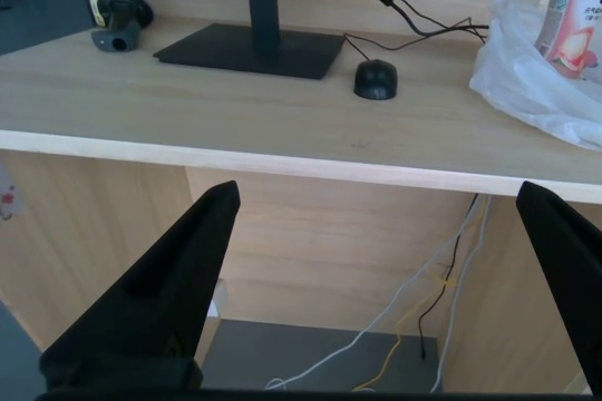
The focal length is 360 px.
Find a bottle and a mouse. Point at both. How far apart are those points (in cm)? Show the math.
Bottle: pixel (559, 48), depth ≈ 41.5 cm
Mouse: pixel (375, 77), depth ≈ 40.8 cm
Difference in the image plane ≈ 21.7 cm
Depth difference = 41.5 - 40.8 = 0.7 cm
Distance = √(difference in the image plane² + depth difference²) = √(21.7² + 0.7²) = 21.7 cm
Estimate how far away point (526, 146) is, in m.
0.340
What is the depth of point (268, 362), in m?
1.115
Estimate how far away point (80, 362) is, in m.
0.064
